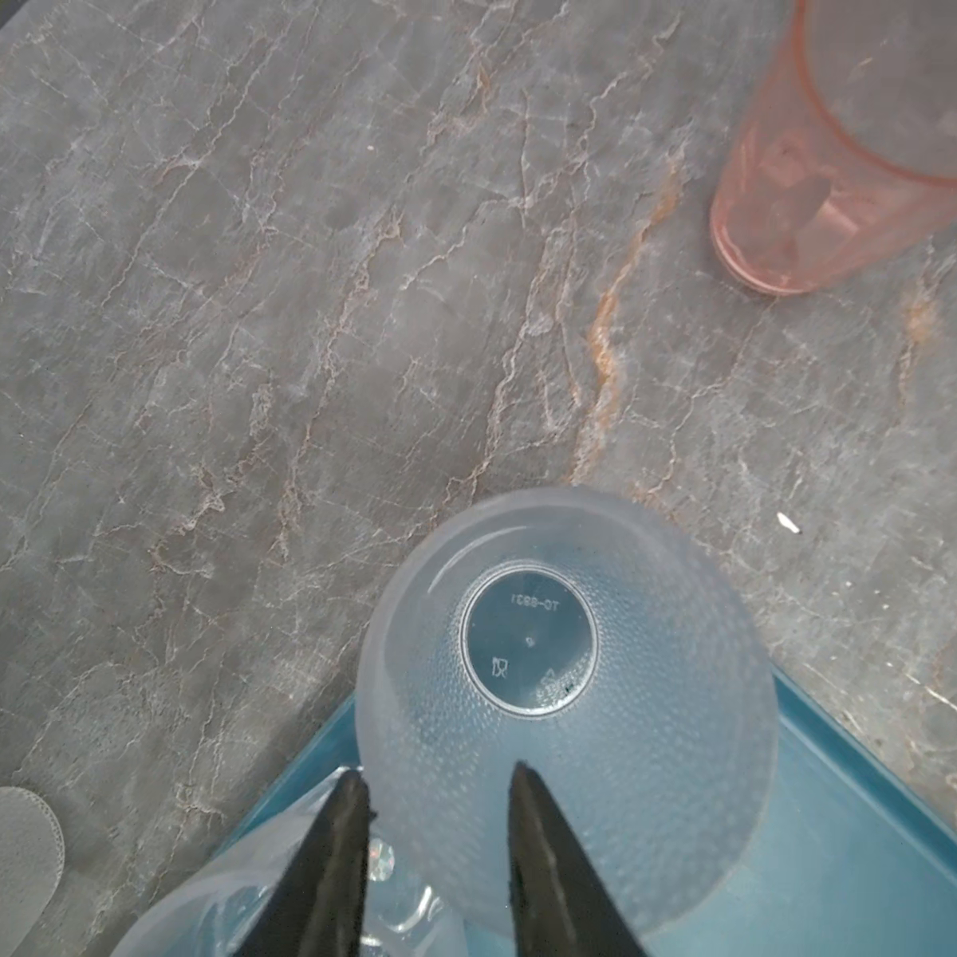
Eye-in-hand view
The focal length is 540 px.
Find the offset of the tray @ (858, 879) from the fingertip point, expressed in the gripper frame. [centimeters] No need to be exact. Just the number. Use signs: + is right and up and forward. (+14, -10, +4)
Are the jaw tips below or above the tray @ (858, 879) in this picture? above
